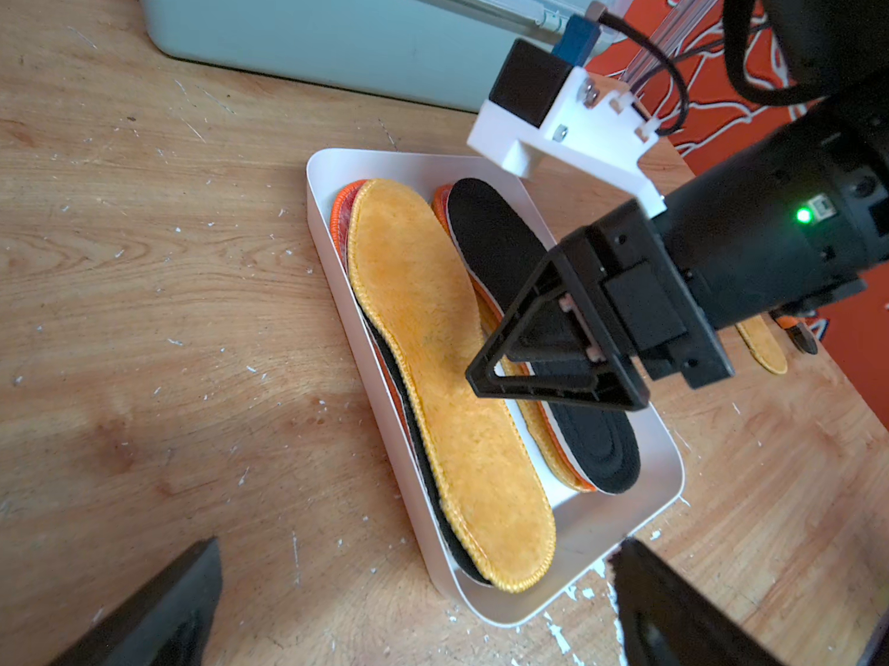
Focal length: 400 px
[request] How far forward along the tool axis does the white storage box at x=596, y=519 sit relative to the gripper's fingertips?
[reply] 10.6 cm more.
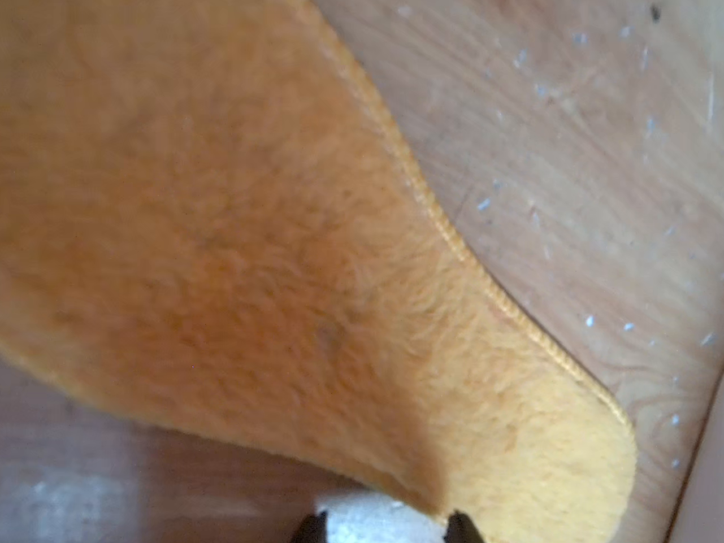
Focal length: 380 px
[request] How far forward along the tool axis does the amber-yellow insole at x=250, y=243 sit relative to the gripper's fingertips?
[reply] 1.5 cm more.
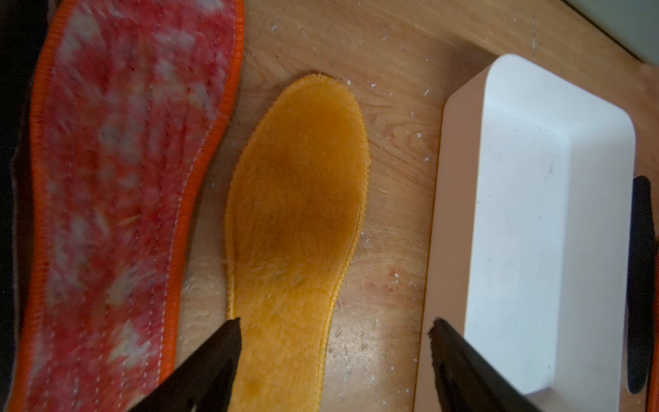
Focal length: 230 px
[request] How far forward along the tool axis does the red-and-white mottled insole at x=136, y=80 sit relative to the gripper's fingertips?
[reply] 5.9 cm more.
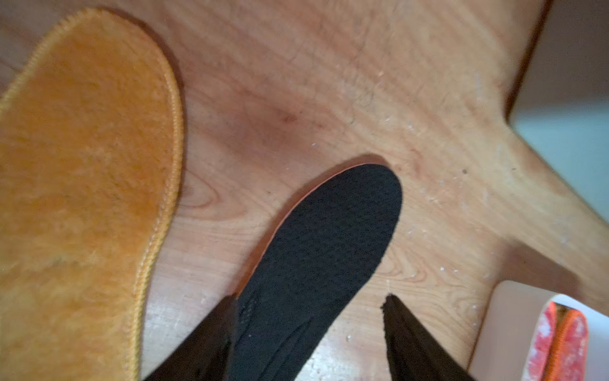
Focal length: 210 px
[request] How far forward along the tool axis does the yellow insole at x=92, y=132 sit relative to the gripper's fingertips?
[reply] 4.5 cm more.
